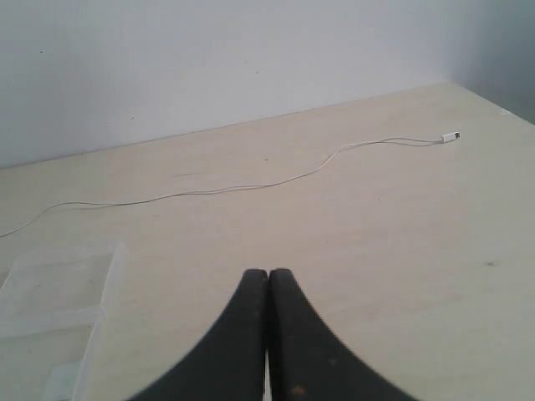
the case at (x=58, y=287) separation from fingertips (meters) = 0.360
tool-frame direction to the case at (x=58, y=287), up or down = down
